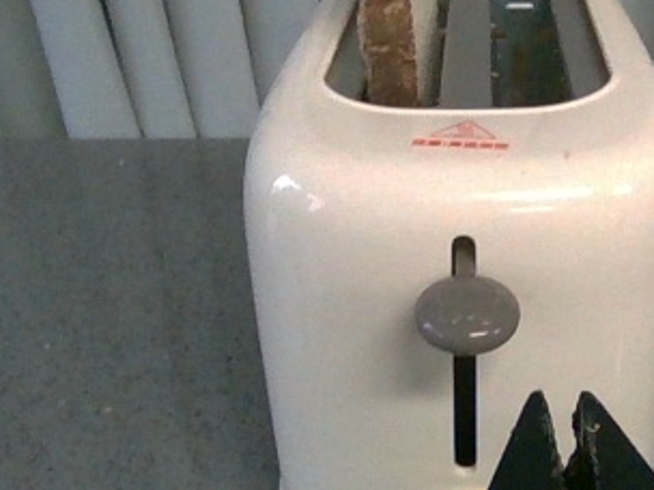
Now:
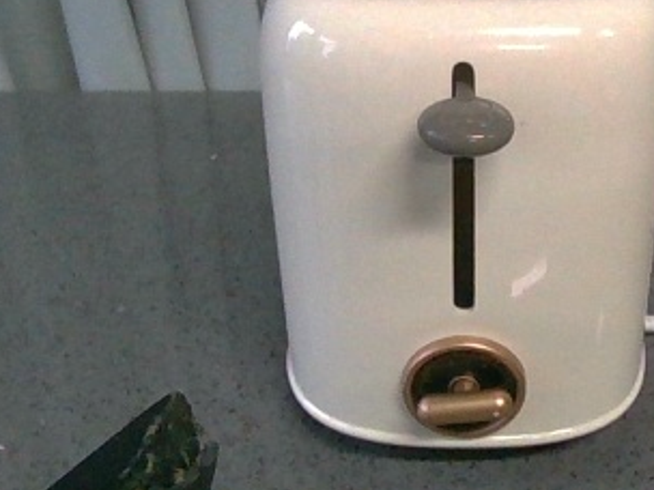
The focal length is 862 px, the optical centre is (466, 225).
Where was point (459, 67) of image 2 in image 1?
[459, 241]
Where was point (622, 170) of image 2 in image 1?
[635, 330]
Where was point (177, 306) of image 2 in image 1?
[166, 405]
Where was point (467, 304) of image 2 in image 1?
[469, 463]
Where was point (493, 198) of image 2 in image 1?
[496, 367]
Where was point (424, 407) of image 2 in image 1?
out of view
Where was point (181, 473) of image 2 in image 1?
on the gripper
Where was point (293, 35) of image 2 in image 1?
[278, 187]
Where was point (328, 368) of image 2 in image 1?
out of view
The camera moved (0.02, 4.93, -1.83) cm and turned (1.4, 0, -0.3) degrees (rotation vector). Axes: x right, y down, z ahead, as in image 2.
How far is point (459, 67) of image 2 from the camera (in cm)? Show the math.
In image 1: (459, 241)
Lens distortion: small
Corrected for the turn = (459, 241) rotated by (-1.4, 0, 0.3) degrees = (459, 262)
Parallax in y = 262 - 67 = 195 px
Pixels from centre = 262 - 225 = 37 px
Depth = (focal length × move down - pixels from centre × move ahead) / parallax = (862 × 4.93 - 37 × (-1.83)) / 195 = (4249.66 - (-67.71)) / 195 = 4317.37 / 195 = 22.1 cm
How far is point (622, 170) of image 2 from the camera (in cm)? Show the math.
In image 1: (635, 330)
Lens distortion: small
Corrected for the turn = (635, 330) rotated by (-1.4, 0, 0.3) degrees = (635, 352)
Parallax in y = 352 - 170 = 182 px
Pixels from centre = 352 - 225 = 127 px
Depth = (focal length × move down - pixels from centre × move ahead) / parallax = (862 × 4.93 - 127 × (-1.83)) / 182 = (4249.66 - (-232.41)) / 182 = 4482.07 / 182 = 24.6 cm
